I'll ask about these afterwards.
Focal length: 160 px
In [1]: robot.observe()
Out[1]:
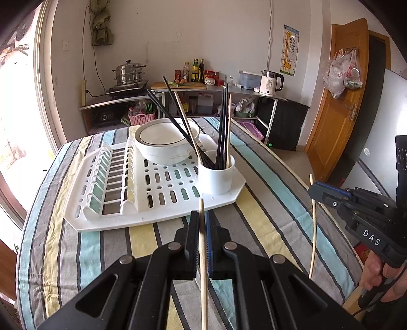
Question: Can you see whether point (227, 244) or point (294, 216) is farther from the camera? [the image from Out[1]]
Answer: point (294, 216)

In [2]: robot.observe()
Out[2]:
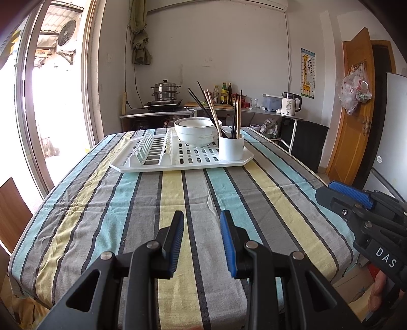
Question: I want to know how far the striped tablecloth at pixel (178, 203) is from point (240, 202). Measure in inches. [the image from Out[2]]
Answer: 4.4

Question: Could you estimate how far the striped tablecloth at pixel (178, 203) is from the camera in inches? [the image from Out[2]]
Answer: 10.7

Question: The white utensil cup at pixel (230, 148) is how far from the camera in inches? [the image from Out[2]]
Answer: 15.0

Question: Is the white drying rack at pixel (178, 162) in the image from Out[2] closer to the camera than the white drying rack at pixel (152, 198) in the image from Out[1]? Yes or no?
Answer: no

